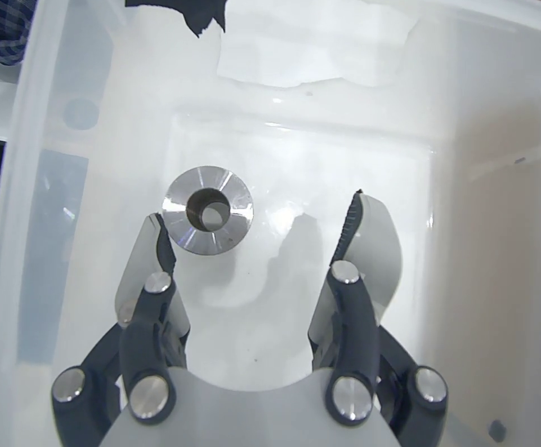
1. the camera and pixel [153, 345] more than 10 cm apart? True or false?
false
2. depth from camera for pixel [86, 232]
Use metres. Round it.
0.10 m
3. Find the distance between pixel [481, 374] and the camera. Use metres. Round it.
0.13 m
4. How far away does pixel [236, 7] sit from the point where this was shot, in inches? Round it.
3 in
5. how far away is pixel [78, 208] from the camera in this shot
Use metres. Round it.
0.08 m
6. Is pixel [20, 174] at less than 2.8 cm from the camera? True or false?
false
